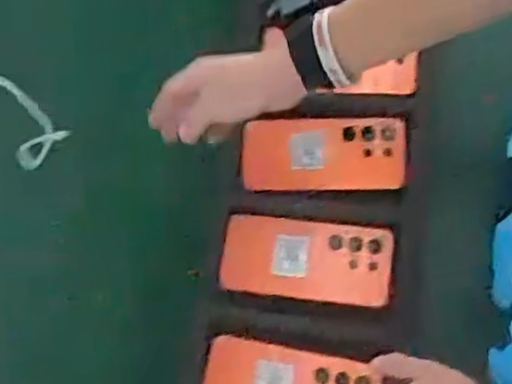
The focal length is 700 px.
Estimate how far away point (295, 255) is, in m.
0.700
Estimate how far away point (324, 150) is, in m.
0.728
